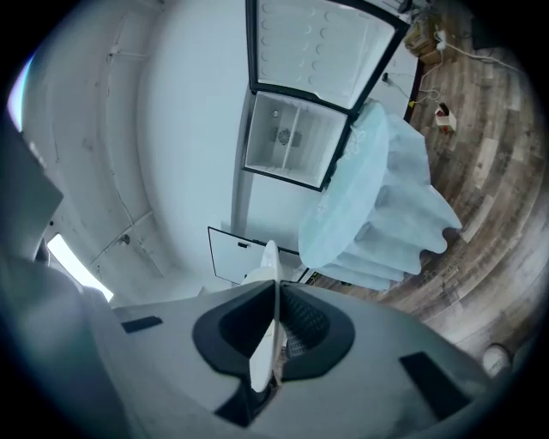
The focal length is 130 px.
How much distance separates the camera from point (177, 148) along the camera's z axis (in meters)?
1.086

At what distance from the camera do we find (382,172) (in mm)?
262

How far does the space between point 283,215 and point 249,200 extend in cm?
42.2

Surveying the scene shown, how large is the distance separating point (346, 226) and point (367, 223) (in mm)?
83

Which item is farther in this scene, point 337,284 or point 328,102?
point 337,284

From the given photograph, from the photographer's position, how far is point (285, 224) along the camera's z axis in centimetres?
152.2

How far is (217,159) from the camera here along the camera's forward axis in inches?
43.43

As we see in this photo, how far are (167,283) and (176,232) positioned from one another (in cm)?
146.3

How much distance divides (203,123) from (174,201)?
1122 millimetres

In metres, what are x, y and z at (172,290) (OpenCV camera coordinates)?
(-2.239, 1.577, 2.170)

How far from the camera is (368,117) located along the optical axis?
336 millimetres

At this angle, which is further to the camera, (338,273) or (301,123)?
(301,123)

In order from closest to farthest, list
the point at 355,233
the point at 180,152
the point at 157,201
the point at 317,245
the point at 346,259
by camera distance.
the point at 355,233 < the point at 346,259 < the point at 317,245 < the point at 180,152 < the point at 157,201

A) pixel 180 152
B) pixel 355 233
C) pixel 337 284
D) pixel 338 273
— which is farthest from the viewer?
pixel 337 284

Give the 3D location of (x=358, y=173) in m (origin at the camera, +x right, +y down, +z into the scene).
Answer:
(0.276, -0.147, 0.374)

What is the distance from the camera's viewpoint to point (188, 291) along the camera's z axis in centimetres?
229.5

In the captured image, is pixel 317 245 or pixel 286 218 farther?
pixel 286 218

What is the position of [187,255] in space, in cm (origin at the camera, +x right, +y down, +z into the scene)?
(-174.6, 75.2, 222.9)

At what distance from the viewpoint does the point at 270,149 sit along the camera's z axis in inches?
29.76

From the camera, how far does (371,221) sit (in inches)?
11.48

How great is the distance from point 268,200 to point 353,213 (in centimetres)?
108.8

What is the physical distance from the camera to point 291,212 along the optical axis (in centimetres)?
141.2

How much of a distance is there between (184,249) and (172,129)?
2.027m
